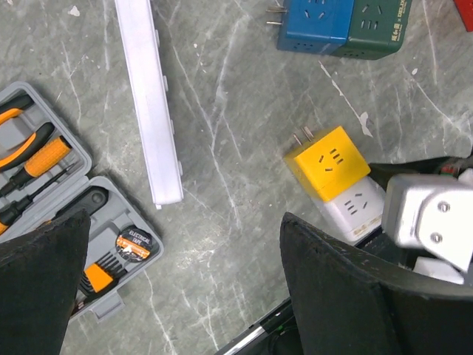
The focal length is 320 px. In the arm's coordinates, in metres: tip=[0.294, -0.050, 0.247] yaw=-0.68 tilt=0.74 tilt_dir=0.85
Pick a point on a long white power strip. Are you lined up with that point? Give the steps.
Long white power strip: pixel (139, 33)
Where the gripper would land if lowered vertically: (184, 164)
Gap right in the picture ≈ -0.042 m
Gap up in the picture ≈ 0.125 m
Picture right, in the arm's axes = (cos(yaw), sin(yaw)) = (cos(-0.68), sin(-0.68)) = (0.778, -0.629)
Picture up, in the arm's axes = (-sin(yaw), cos(yaw)) = (0.629, 0.778)
Move = gap right × picture right + gap up × picture up = -0.042 × (0.778, -0.629) + 0.125 × (0.629, 0.778) = (0.046, 0.124) m
New position = tip + move = (0.294, -0.050) + (0.046, 0.124) = (0.340, 0.074) m
Length of the move = √(0.046² + 0.124²) = 0.132 m
Lined up (within 0.02 m)? 0.132 ≥ 0.02, so no
